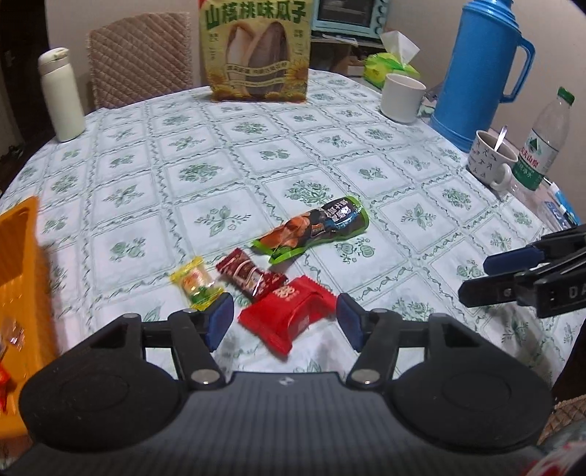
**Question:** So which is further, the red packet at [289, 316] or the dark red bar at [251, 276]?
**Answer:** The dark red bar

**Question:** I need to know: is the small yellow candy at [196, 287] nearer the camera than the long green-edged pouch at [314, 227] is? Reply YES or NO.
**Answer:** YES

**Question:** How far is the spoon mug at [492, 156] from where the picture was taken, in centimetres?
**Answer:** Roughly 32.1 centimetres

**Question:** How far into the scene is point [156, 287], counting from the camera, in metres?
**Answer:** Roughly 0.210 metres

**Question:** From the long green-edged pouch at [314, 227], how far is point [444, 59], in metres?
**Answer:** Roughly 1.230 metres

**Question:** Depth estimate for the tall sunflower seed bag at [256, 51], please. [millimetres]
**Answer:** Roughly 398 millimetres

